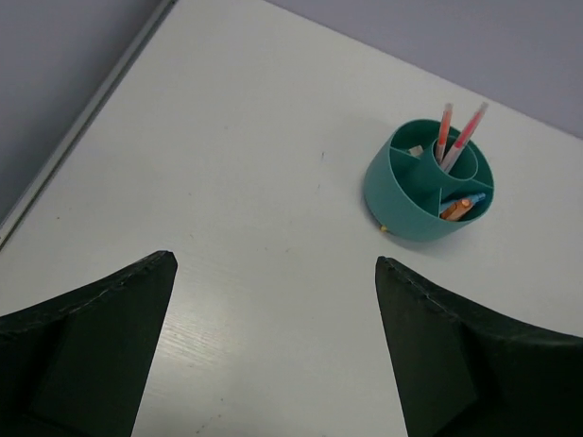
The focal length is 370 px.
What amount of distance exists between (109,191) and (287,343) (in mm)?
276

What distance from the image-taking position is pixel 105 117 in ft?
1.56

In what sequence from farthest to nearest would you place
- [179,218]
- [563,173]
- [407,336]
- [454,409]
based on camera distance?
[563,173] → [179,218] → [407,336] → [454,409]

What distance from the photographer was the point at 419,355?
0.10 metres

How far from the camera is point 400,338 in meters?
0.12

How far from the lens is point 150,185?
45.5 centimetres

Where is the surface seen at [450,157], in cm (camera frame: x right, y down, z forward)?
(19.1, -7.4, 44.7)

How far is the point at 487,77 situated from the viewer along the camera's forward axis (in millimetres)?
656

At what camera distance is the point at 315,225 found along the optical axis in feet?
1.60

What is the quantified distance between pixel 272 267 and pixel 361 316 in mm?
124

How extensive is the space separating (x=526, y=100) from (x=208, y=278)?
0.65 meters

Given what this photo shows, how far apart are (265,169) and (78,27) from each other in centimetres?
28.7

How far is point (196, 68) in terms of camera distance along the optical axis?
544mm

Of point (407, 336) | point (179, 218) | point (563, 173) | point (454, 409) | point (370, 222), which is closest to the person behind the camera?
point (454, 409)

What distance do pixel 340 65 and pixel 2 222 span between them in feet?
1.73

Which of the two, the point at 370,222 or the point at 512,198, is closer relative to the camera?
the point at 370,222

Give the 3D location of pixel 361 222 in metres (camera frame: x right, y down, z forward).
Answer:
(0.095, 0.005, 0.508)

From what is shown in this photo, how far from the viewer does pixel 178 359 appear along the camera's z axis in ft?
1.27

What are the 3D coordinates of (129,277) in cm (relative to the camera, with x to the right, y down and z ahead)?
(-4.8, 1.8, 11.0)

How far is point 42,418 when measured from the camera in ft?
0.24

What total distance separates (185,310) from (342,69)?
0.46m

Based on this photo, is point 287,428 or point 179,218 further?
point 179,218

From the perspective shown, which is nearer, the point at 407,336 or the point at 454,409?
the point at 454,409
